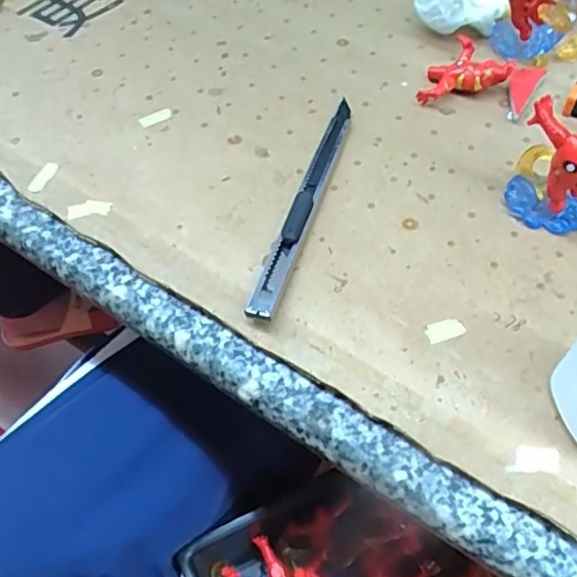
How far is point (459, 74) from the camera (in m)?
0.302
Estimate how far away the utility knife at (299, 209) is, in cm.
26.6
